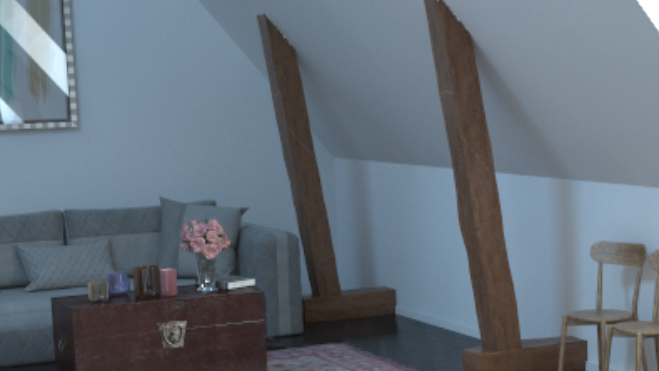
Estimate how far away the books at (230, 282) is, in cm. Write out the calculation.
Edge pixels: (197, 286), (255, 279)
Actual size ~ 28.8 cm
Size in the image = sqrt((255 - 197)**2 + (286 - 279)**2) = 58 px
Focal length ~ 1480 px
Distance = focal length * actual size / size in the image = 1480 * 28.8 / 58 = 734.9 cm
